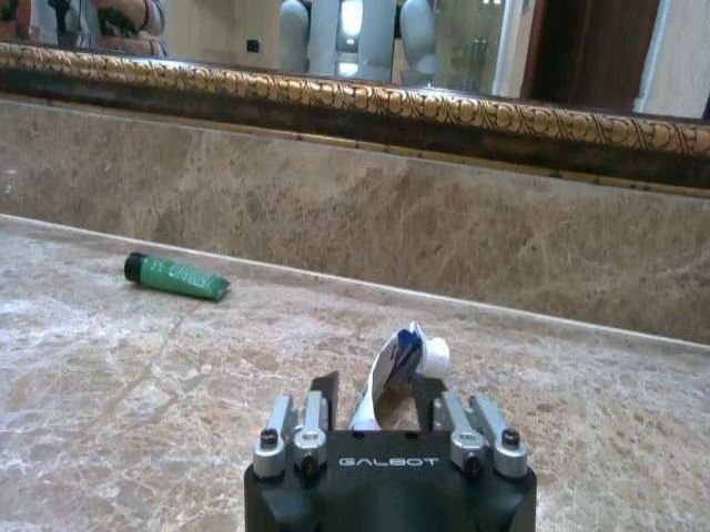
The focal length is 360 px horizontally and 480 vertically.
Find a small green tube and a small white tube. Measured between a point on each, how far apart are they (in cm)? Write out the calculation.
Small green tube: pixel (179, 276), depth ~ 36.7 cm
Small white tube: pixel (391, 374), depth ~ 27.4 cm
Difference in the image plane ~ 21.4 cm
Depth difference = 36.7 - 27.4 = 9.3 cm
Straight-line distance = sqrt(difference in the image plane**2 + depth difference**2) = sqrt(21.4**2 + 9.3**2) = 23.3 cm
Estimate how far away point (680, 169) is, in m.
0.378
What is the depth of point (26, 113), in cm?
48.9
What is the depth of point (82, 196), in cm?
49.9
